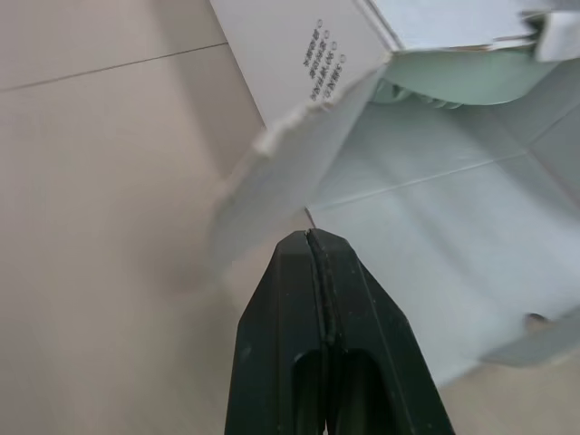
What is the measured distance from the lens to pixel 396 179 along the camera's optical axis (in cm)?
19.3

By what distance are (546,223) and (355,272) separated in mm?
188

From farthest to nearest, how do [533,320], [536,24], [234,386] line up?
[533,320]
[536,24]
[234,386]

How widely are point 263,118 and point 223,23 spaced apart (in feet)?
0.200

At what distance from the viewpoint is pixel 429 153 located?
0.207 meters

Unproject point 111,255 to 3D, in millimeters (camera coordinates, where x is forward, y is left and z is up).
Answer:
(150, 76, -16)

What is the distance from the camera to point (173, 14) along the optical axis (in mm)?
220

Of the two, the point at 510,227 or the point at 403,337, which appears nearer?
the point at 403,337

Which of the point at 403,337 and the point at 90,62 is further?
the point at 90,62

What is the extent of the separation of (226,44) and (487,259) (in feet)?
0.634

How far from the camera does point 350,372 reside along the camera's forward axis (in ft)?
0.195

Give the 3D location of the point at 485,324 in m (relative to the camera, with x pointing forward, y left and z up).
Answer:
(0.163, -0.090, -0.050)

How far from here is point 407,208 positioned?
18.8cm

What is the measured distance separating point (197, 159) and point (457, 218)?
143 mm

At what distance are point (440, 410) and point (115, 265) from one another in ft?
0.443

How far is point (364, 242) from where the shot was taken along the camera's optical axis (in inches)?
6.77

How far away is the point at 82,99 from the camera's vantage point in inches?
7.46

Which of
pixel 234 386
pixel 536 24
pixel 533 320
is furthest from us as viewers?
pixel 533 320

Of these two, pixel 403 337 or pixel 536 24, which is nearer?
pixel 403 337

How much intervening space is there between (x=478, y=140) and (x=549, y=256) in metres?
0.080

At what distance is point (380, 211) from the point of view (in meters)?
0.183

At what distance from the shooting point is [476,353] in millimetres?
155

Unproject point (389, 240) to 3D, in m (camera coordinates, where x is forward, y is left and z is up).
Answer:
(0.176, -0.049, -0.011)
